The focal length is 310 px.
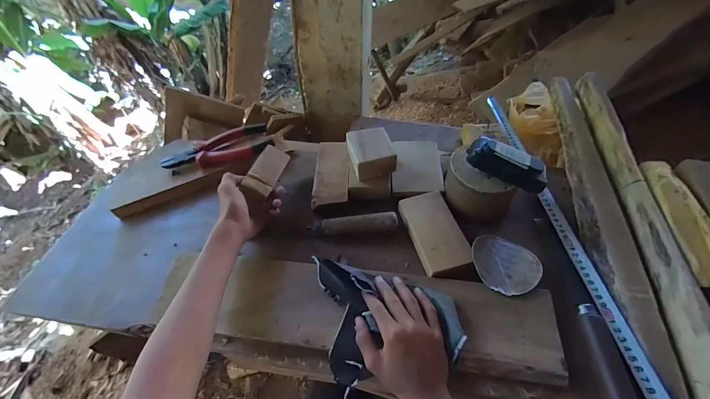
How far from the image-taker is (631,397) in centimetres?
31.0

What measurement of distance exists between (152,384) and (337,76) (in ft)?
2.146

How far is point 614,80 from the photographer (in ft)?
4.938

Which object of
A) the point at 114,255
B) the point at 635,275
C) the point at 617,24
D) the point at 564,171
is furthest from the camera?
the point at 617,24

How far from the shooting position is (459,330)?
34.6 cm

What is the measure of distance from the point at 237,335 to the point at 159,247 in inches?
8.05

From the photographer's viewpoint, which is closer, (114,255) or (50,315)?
(50,315)

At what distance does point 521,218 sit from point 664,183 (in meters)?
0.203

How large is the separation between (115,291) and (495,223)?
22.00 inches

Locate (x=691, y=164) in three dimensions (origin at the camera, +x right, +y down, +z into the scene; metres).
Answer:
(0.506, -0.053, 0.468)

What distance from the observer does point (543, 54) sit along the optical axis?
1.669 metres

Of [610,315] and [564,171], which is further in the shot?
[564,171]

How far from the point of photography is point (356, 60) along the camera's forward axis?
0.687m

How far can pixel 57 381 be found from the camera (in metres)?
1.385

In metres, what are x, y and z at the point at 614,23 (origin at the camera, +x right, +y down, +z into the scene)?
(1.406, -0.951, 1.685)

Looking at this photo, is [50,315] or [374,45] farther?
[374,45]

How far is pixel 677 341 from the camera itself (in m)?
0.345

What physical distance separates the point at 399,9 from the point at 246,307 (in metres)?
2.128

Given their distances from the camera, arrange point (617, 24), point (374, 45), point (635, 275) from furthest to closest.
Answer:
point (374, 45) → point (617, 24) → point (635, 275)

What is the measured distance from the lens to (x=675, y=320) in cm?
35.3

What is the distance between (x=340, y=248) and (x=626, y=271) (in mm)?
371

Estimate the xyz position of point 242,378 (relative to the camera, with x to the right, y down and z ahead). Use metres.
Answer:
(-0.368, 0.586, 1.017)

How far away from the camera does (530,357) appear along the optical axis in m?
0.348
